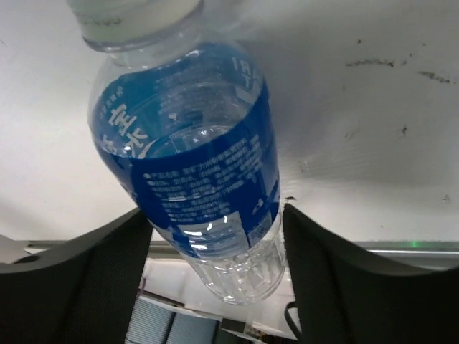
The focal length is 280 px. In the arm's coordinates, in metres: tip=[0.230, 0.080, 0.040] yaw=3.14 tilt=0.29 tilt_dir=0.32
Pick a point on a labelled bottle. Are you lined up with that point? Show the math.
Labelled bottle: at (181, 125)
Spot straight below the gripper: (217, 207)
Offset right in the image: about -0.004 m
Offset up in the image: about 0.074 m
Image right, in the arm's axes = (cos(yaw), sin(yaw)) = (cos(3.14), sin(3.14)) = (-1.000, 0.002)
Image up, in the arm's axes = (-sin(yaw), cos(yaw)) = (-0.002, -1.000)
Move = offset right * image right + offset up * image up = -0.004 * (-1.000, 0.002) + 0.074 * (-0.002, -1.000) = (0.004, -0.074) m
Target = tip + move = (0.230, 0.080) + (0.004, -0.074) = (0.234, 0.006) m
Length of the move = sqrt(0.004^2 + (-0.074)^2) = 0.074 m
Lined up (within 0.02 m)? 0.074 >= 0.02, so no
